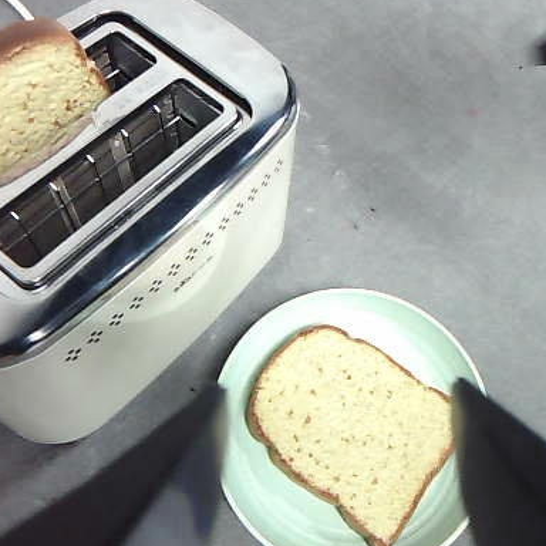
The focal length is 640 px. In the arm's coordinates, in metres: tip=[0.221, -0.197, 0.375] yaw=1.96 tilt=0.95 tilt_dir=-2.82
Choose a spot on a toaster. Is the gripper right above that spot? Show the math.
Toaster: pixel (50, 292)
Spot straight below the gripper: below the picture
Error right in the picture ≈ -0.125 m
Error up in the picture ≈ 0.109 m
Picture right, in the arm's axes = (cos(yaw), sin(yaw)) = (cos(1.96), sin(1.96)) = (-0.379, 0.925)
Picture up, in the arm's axes = (-sin(yaw), cos(yaw)) = (-0.925, -0.379)
Move = error right × picture right + error up × picture up = -0.125 × (-0.379, 0.925) + 0.109 × (-0.925, -0.379) = (-0.053, -0.157) m
Goal = tip + move = (0.221, -0.197) + (-0.053, -0.157) = (0.168, -0.354) m
Length of the move = √((-0.053)² + (-0.157)²) = 0.166 m
Lined up (within 0.02 m)? 0.166 ≥ 0.02, so no
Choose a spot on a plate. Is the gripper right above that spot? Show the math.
Plate: pixel (290, 521)
Spot straight below the gripper: below the picture
Error right in the picture ≈ -0.006 m
Error up in the picture ≈ 0.043 m
Picture right, in the arm's axes = (cos(yaw), sin(yaw)) = (cos(1.96), sin(1.96)) = (-0.379, 0.925)
Picture up, in the arm's axes = (-sin(yaw), cos(yaw)) = (-0.925, -0.379)
Move = error right × picture right + error up × picture up = -0.006 × (-0.379, 0.925) + 0.043 × (-0.925, -0.379) = (-0.038, -0.022) m
Goal = tip + move = (0.221, -0.197) + (-0.038, -0.022) = (0.183, -0.219) m
Length of the move = √((-0.038)² + (-0.022)²) = 0.044 m
Lined up (within 0.02 m)? 0.044 ≥ 0.02, so no
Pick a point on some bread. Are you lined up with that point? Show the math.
Bread: pixel (347, 421)
Spot straight below the gripper: below the picture
Error right in the picture ≈ 0.030 m
Error up in the picture ≈ 0.100 m
Picture right, in the arm's axes = (cos(yaw), sin(yaw)) = (cos(1.96), sin(1.96)) = (-0.379, 0.925)
Picture up, in the arm's axes = (-sin(yaw), cos(yaw)) = (-0.925, -0.379)
Move = error right × picture right + error up × picture up = 0.030 × (-0.379, 0.925) + 0.100 × (-0.925, -0.379) = (-0.104, -0.010) m
Goal = tip + move = (0.221, -0.197) + (-0.104, -0.010) = (0.117, -0.207) m
Length of the move = √((-0.104)² + (-0.010)²) = 0.104 m
Lined up (within 0.02 m)? 0.104 ≥ 0.02, so no
